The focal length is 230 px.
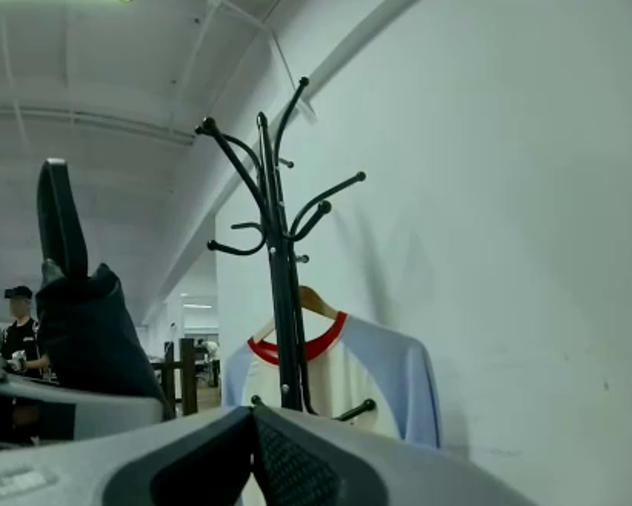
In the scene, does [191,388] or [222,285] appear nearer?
[222,285]

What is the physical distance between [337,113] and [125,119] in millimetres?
2427

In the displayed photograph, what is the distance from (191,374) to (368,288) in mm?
2280

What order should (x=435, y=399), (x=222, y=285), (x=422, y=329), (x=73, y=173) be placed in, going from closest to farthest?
(x=435, y=399)
(x=422, y=329)
(x=222, y=285)
(x=73, y=173)

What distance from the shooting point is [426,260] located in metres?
0.562

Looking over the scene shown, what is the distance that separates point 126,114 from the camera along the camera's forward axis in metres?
1.781

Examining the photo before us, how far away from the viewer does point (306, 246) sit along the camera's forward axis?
86.3cm

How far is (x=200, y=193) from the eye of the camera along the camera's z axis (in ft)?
6.309

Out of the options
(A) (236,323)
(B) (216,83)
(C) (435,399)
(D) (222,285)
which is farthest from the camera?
(B) (216,83)

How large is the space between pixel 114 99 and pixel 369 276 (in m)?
2.813

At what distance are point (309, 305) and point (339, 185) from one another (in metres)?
0.273

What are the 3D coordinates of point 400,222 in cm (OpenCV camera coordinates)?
(22.3, -8.2, 62.9)

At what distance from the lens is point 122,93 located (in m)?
1.585

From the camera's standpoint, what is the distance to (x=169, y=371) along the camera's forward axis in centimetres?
209.1

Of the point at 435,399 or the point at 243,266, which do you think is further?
the point at 243,266

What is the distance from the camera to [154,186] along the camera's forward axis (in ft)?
9.685

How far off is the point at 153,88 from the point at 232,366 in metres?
2.631

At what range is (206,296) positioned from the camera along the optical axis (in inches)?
171.78

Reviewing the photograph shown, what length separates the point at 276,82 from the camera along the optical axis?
47.53 inches

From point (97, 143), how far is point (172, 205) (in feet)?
4.231

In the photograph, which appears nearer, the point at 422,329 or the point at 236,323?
the point at 422,329

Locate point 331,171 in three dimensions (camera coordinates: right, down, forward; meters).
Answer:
(0.060, -0.289, 0.839)

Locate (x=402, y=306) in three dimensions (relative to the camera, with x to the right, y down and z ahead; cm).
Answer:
(21.9, 12.9, 58.0)
